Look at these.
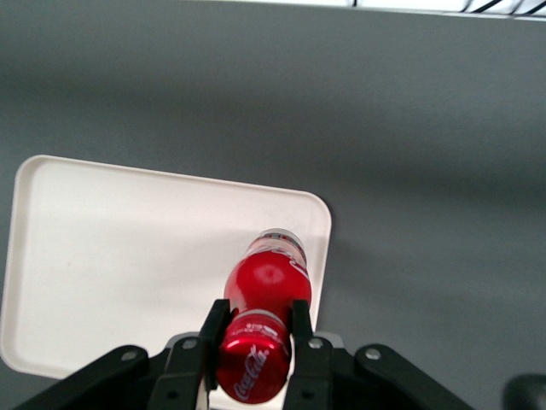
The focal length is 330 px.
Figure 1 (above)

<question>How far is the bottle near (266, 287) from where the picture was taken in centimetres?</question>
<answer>Roughly 16.3cm from the viewpoint.</answer>
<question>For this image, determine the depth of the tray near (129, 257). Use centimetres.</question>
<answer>38.6cm.</answer>
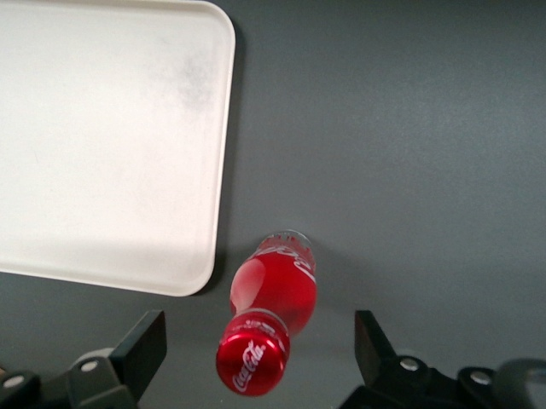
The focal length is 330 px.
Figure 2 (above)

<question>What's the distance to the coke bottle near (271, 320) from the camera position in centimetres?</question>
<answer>Roughly 13.4cm.</answer>
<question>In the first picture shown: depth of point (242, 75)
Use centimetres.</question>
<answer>36.9cm from the camera.</answer>
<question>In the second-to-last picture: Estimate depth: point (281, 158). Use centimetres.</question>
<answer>37.1cm.</answer>
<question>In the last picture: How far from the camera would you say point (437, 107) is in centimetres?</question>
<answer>Approximately 28.7cm.</answer>
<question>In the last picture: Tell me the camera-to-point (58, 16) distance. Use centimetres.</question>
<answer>30.5cm, roughly.</answer>
